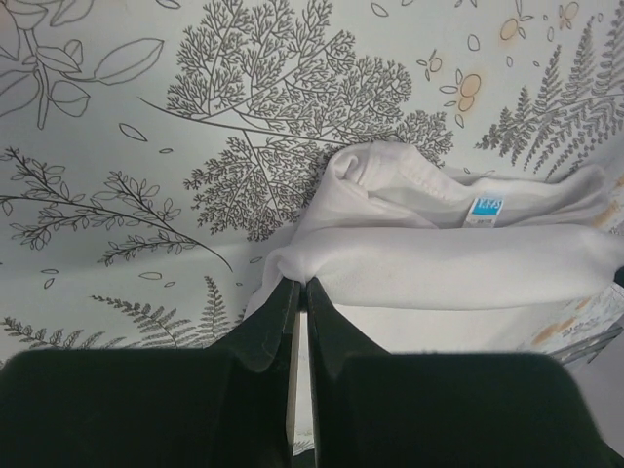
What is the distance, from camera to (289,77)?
124mm

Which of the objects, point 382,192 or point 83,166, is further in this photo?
point 382,192

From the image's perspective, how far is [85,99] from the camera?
0.103 m

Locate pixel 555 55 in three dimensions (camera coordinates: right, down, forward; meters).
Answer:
(0.113, -0.082, 0.170)

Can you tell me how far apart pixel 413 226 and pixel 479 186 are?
0.045 metres

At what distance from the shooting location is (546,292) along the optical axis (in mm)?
210

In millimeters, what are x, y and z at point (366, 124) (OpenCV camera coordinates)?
(24, -44, 149)

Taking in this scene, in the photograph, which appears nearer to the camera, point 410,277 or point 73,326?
point 73,326

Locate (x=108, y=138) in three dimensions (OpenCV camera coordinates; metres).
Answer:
(-0.058, -0.029, 0.112)

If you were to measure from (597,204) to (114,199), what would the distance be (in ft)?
0.961

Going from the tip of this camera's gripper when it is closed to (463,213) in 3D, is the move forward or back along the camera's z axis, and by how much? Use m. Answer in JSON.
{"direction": "forward", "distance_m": 0.060}

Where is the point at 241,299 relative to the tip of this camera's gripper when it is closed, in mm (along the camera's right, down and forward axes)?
(-28, 11, 31)

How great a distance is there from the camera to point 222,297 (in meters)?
0.174

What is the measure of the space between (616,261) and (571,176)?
6.3 cm

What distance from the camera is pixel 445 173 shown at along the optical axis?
187 mm

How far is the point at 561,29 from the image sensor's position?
0.162 m

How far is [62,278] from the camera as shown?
13.3 cm

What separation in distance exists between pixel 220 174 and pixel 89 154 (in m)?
0.041

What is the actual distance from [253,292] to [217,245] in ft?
0.121

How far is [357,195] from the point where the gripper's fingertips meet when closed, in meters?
0.044

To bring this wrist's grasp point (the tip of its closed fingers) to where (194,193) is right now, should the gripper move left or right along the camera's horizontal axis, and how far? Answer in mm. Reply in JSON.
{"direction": "left", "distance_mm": 37}

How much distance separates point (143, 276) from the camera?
0.148 metres

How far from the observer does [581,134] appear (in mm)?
220

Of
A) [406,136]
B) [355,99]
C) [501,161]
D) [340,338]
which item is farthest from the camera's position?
[501,161]

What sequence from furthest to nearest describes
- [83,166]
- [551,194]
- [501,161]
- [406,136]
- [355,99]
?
[551,194]
[501,161]
[406,136]
[355,99]
[83,166]

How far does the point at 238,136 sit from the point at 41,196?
0.063m
